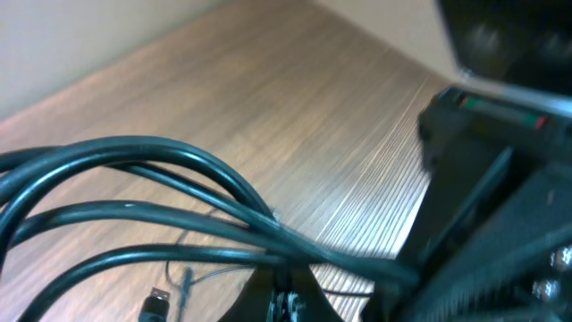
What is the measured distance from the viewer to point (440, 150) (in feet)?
0.375

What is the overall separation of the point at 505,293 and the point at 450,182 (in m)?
0.040

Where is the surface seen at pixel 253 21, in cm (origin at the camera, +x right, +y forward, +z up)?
(-8.1, 70.1, 34.1)

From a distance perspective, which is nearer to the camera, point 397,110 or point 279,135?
point 279,135

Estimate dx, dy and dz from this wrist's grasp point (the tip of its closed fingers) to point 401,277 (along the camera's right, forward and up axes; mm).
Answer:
(39, 0, -5)

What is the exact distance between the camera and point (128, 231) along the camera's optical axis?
0.407m

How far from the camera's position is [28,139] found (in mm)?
449

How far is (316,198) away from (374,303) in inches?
15.23

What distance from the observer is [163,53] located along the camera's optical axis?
594 mm

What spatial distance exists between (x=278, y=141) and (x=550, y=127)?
0.446 metres

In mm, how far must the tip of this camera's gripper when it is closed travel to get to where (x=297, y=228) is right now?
366

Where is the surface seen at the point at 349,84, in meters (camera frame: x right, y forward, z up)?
(0.141, 0.644, 0.171)

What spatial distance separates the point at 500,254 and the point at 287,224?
14.98 inches

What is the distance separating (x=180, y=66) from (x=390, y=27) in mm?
518

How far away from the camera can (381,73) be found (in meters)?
0.684

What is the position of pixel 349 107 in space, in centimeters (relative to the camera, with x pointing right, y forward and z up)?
(13.1, 60.6, 11.2)

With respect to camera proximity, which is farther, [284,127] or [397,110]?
[397,110]

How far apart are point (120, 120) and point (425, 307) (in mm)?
537

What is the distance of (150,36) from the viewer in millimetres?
611

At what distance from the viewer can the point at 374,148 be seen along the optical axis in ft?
1.848

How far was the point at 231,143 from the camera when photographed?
51.2 cm

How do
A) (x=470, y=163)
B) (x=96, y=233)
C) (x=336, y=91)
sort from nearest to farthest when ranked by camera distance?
(x=470, y=163) < (x=96, y=233) < (x=336, y=91)

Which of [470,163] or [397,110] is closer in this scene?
[470,163]

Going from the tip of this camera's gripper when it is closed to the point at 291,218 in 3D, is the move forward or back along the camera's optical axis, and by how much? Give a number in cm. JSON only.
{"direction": "forward", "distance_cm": 36.4}

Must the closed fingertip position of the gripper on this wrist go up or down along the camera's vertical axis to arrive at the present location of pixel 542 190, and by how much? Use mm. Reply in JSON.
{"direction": "up", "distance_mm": 25}

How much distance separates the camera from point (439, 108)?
0.127m

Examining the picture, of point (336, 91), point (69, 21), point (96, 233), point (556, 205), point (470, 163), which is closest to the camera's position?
point (556, 205)
